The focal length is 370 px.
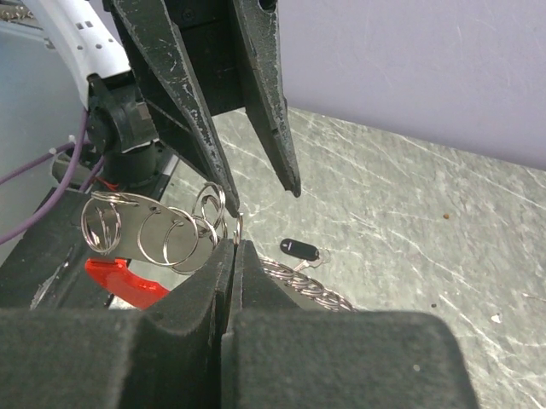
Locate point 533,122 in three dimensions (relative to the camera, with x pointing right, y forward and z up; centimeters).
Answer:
(45.1, 66.5, 14.3)

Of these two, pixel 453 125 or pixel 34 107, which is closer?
pixel 34 107

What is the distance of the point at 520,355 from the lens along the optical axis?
17.01 inches

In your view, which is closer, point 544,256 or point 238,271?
point 238,271

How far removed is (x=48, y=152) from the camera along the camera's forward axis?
0.467 metres

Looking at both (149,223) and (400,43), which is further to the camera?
(400,43)

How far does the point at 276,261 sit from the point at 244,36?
32.5 cm

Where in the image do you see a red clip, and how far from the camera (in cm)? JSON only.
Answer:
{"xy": [120, 282], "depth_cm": 17.1}

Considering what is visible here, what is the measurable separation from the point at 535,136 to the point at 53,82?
833 mm

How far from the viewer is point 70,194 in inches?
17.23

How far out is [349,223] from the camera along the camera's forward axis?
509 millimetres

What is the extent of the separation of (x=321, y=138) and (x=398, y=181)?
0.141m

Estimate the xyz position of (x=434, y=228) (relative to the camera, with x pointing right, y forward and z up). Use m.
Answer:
(0.227, 0.535, -0.034)

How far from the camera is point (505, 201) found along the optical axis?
1.981 ft

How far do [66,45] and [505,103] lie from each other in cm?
66.8

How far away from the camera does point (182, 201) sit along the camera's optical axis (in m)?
0.475

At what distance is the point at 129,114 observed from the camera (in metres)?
0.363

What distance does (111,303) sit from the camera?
37.1 cm
